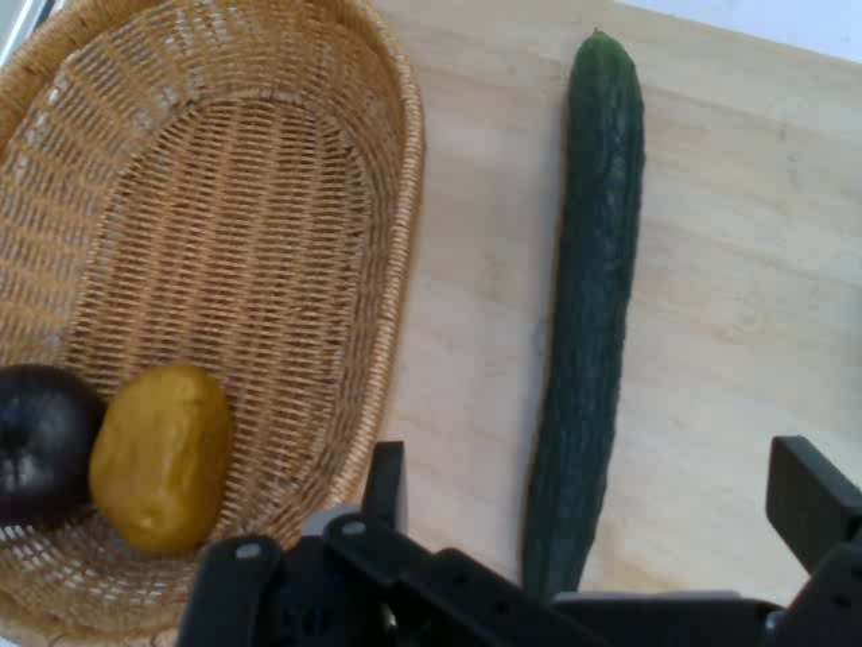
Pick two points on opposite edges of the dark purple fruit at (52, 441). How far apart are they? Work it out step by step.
Real size: about 7.9 cm
Edges: (52, 367), (52, 525)
Apparent size = 525 - 367 = 158 px
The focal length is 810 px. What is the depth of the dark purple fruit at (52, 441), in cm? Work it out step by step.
Distance = focal length * real size / apparent size = 810 * 7.9 / 158 = 40.5 cm
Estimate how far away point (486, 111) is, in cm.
45.9
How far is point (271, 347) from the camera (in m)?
0.444
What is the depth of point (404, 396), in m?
0.420
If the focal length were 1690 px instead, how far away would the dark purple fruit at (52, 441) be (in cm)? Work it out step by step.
Distance = focal length * real size / apparent size = 1690 * 7.9 / 158 = 84.5 cm
